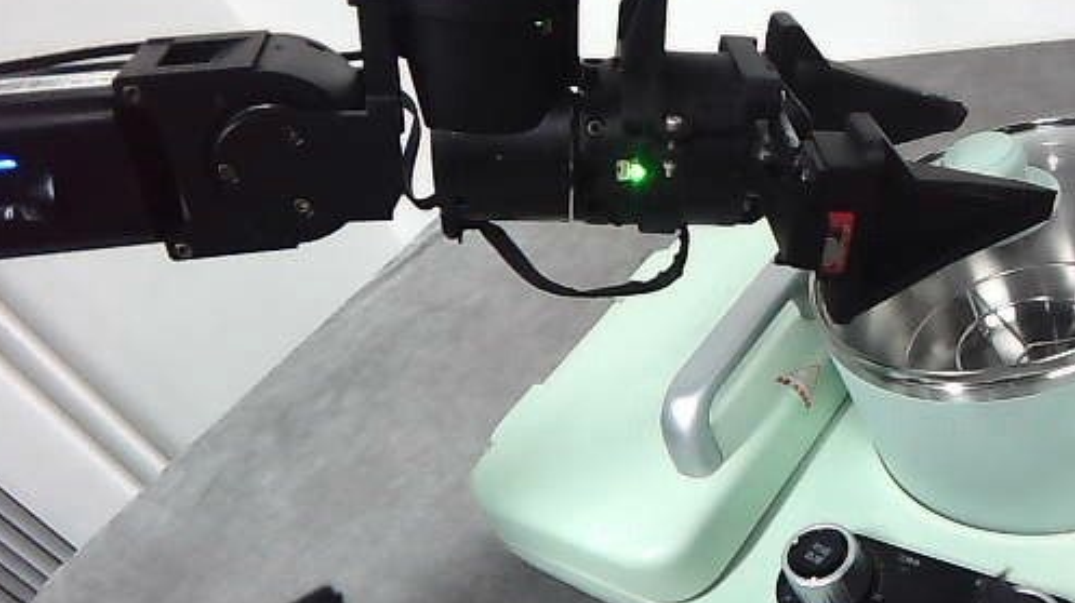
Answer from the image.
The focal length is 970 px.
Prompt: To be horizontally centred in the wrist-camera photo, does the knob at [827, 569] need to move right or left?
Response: left

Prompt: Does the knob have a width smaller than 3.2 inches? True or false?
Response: true

